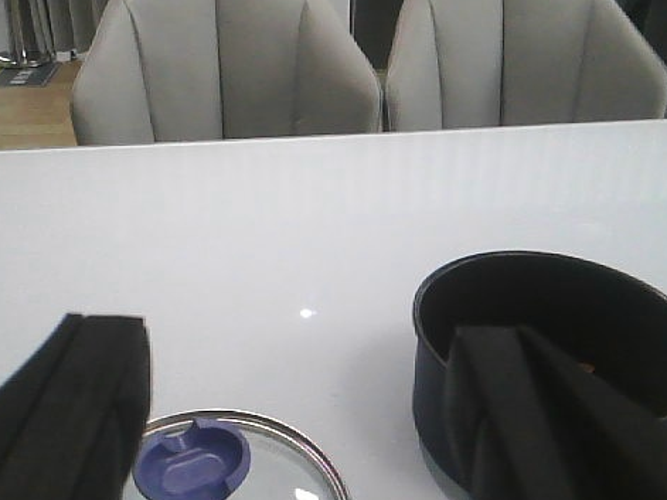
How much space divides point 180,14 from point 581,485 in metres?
1.127

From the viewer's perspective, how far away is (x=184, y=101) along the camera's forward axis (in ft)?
3.704

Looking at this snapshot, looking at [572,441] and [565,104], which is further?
[565,104]

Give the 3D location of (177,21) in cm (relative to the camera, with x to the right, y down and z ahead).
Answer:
(-25.2, -36.9, 109.7)

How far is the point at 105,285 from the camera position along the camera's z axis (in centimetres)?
61.0

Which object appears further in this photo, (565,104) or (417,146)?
(565,104)

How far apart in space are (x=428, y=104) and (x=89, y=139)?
0.554 m

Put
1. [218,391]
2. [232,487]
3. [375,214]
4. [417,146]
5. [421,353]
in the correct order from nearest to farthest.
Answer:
[232,487], [421,353], [218,391], [375,214], [417,146]

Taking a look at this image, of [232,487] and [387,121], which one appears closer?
[232,487]

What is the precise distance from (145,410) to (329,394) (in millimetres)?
395

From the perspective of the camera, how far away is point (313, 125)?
114.4 cm

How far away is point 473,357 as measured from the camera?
105 mm

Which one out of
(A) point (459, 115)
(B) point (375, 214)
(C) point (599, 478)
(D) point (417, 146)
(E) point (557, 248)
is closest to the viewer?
(C) point (599, 478)

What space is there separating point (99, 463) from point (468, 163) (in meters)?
0.804

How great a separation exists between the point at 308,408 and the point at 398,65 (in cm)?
76.7

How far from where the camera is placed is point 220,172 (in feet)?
2.685

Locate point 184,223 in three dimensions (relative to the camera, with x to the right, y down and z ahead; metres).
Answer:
(-0.153, -0.028, 0.709)

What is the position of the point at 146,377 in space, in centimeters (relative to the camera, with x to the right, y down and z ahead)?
(-2.9, 2.0, 10.9)

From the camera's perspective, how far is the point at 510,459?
8.7 cm

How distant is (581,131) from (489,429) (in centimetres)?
93.7

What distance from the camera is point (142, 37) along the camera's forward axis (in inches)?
42.15

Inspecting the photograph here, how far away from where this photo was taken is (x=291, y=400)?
49.0 centimetres

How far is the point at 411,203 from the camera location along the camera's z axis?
763mm
